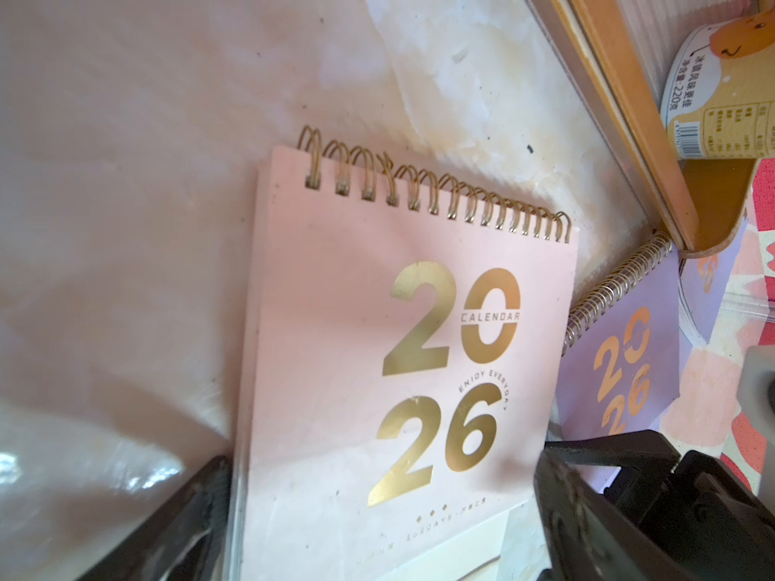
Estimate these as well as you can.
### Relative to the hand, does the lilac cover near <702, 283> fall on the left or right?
right

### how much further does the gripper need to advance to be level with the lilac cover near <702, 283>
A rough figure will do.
approx. 194 mm

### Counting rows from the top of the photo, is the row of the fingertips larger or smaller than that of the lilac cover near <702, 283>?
larger

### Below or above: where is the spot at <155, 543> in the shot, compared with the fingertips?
below

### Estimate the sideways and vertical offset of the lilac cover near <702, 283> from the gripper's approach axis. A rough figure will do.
right: 287 mm; down: 41 mm

